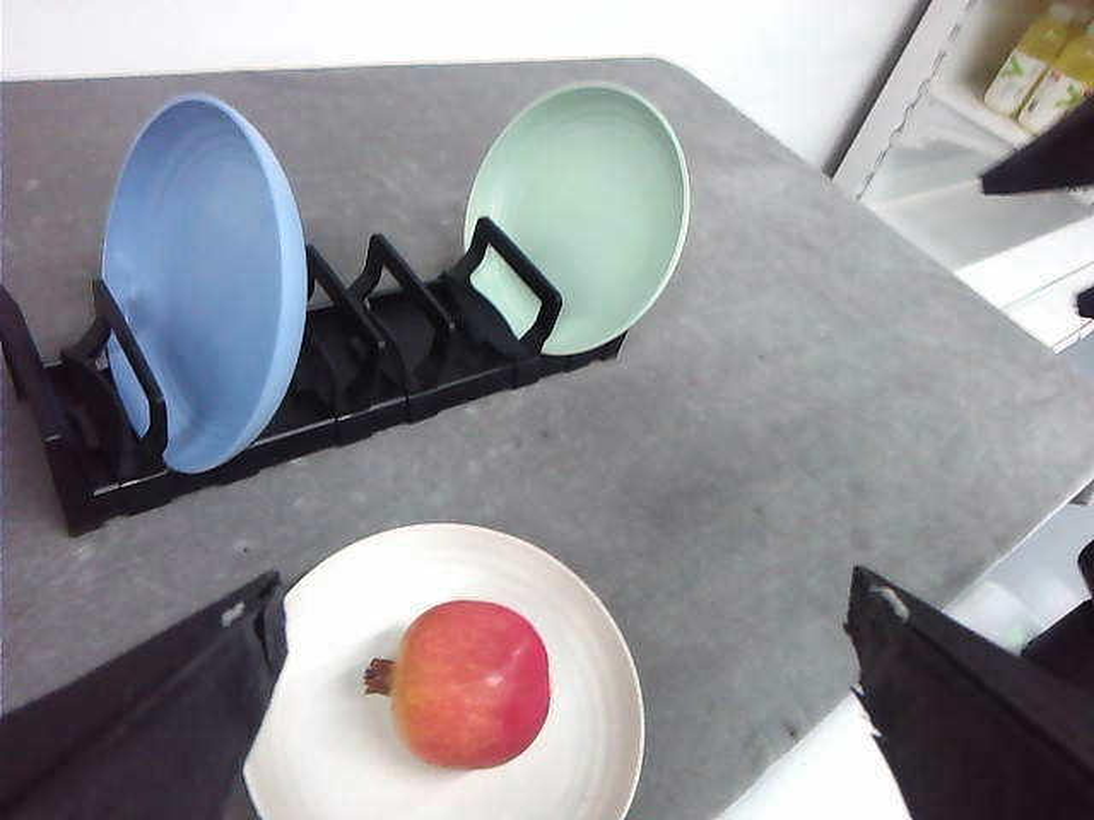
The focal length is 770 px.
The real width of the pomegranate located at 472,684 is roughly 80 millimetres.
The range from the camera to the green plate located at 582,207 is 608 millimetres.
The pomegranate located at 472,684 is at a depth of 363 millimetres.
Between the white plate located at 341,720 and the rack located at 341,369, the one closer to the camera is the white plate.
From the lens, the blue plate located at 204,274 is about 464 millimetres away.
